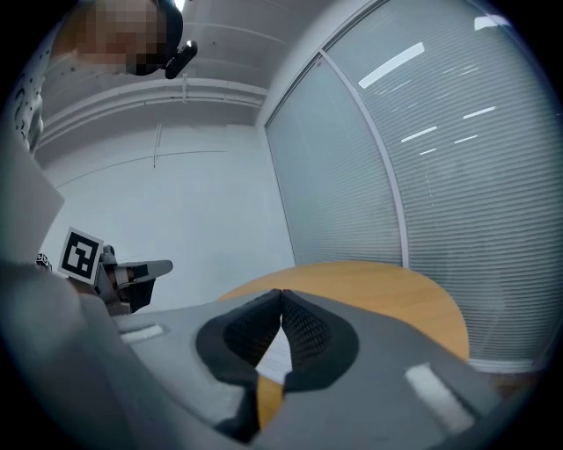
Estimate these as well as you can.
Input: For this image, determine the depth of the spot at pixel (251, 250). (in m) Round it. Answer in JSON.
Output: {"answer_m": 1.5}
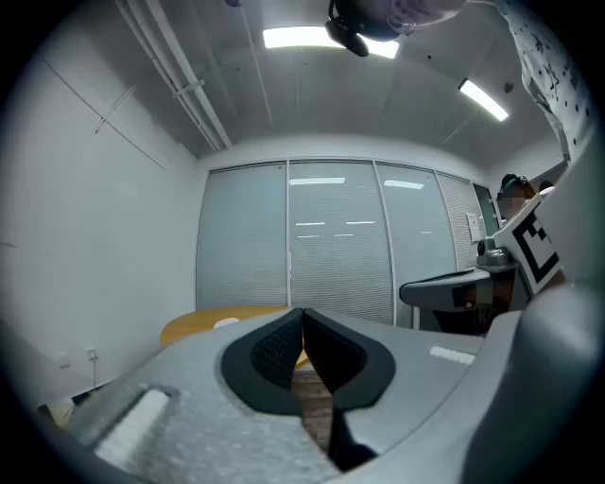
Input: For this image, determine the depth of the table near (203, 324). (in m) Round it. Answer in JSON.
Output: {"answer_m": 0.7}
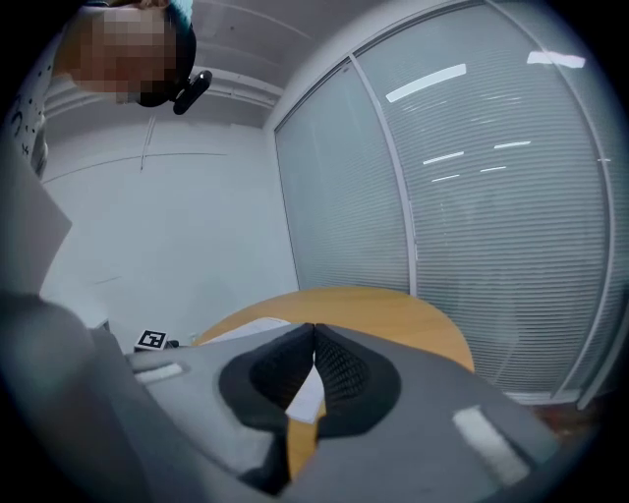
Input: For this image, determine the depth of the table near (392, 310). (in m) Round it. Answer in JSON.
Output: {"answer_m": 0.5}
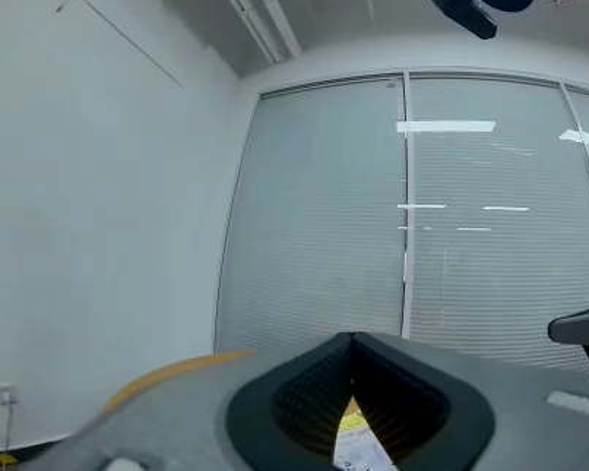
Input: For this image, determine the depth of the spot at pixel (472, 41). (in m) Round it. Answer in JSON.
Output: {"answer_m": 0.9}
